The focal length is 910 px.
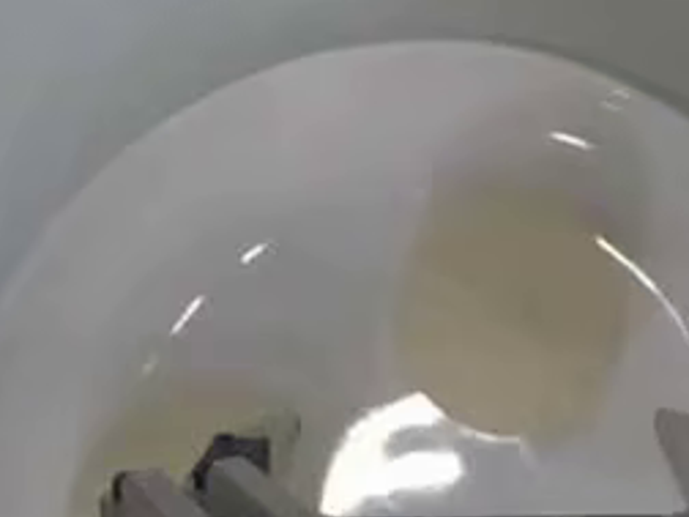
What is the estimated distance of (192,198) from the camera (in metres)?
0.304

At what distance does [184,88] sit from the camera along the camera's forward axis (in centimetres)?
31.0

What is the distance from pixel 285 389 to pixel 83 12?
14.3cm

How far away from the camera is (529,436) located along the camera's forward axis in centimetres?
31.3

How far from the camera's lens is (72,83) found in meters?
0.309

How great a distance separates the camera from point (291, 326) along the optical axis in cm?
31.0

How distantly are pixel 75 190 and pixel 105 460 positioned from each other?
9.0cm

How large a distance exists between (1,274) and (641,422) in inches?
8.80

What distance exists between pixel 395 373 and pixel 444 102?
9.3 centimetres

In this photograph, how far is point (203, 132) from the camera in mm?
304

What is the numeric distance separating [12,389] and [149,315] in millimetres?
50

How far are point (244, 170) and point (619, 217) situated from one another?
0.420 feet

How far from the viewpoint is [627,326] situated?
0.312m

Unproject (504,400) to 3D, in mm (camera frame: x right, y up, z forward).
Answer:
(56, -49, 313)

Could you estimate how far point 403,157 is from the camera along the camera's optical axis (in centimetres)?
30.4

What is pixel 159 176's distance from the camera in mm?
304

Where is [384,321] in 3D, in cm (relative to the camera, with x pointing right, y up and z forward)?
(1.4, -2.1, 31.1)

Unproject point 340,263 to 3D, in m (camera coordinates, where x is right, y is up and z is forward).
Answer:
(-0.001, -0.002, 0.309)
